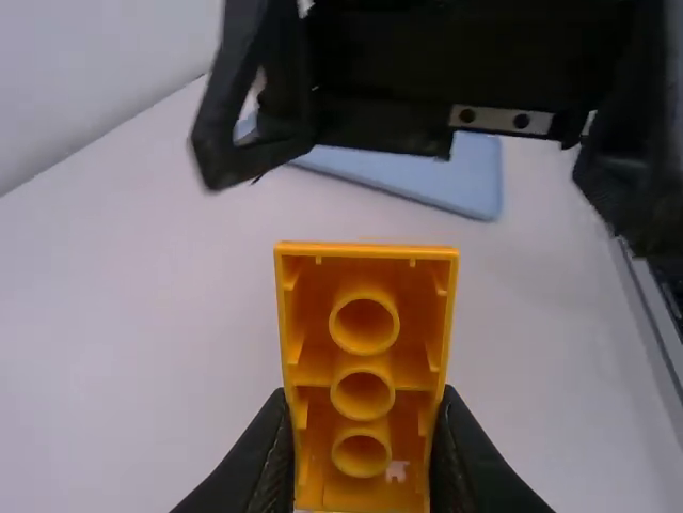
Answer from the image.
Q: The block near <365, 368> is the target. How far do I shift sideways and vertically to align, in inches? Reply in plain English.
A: The lateral and vertical move bringing the gripper in line with the block near <365, 368> is 0.1 inches to the right and 0.7 inches up.
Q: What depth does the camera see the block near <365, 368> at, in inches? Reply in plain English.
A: The camera sees the block near <365, 368> at a depth of 3.2 inches.
